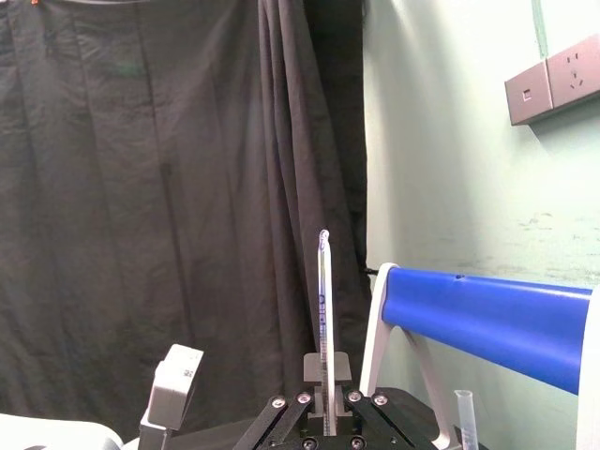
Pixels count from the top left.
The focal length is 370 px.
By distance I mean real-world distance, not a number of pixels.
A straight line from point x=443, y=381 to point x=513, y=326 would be 84.0 cm long.
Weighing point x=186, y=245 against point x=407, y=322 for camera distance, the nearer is point x=407, y=322.
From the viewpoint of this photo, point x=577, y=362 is 23.9 cm away.
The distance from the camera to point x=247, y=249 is 111.5 cm.
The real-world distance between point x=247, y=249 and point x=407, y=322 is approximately 74.6 cm.
